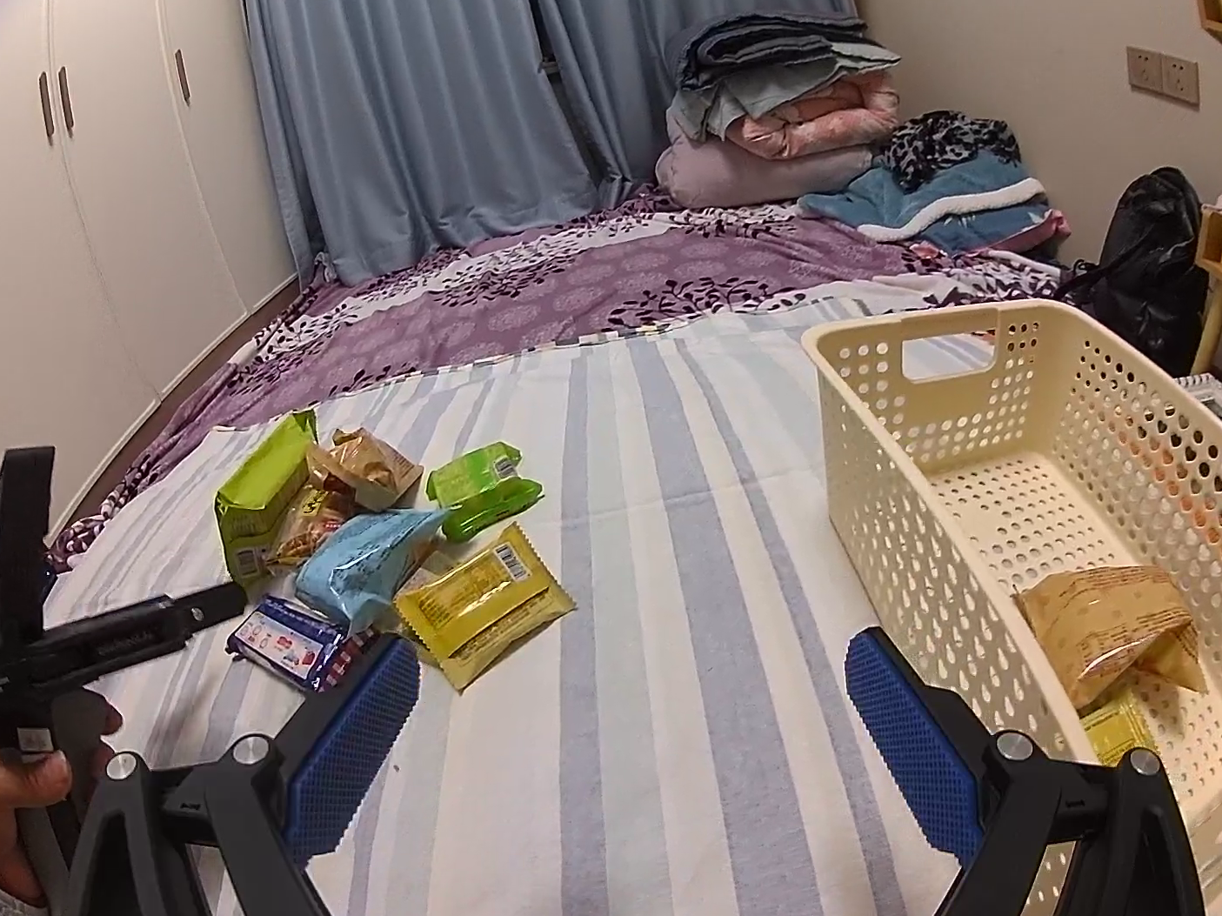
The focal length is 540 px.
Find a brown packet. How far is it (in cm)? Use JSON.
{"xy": [361, 464], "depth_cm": 32.4}
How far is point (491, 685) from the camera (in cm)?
24.3
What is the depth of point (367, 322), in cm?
106.9
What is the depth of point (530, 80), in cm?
113.2
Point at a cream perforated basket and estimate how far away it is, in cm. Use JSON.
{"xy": [1071, 456], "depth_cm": 25.1}
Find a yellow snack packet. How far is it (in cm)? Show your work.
Pixel: (467, 617)
Edges: (456, 567), (513, 644)
Apparent size = sqrt((513 - 456)^2 + (644 - 567)^2) = 96 px
Physical size ≈ 4.8 cm
Depth = focal length * physical size / apparent size = 540 * 4.8 / 96 = 27.0 cm
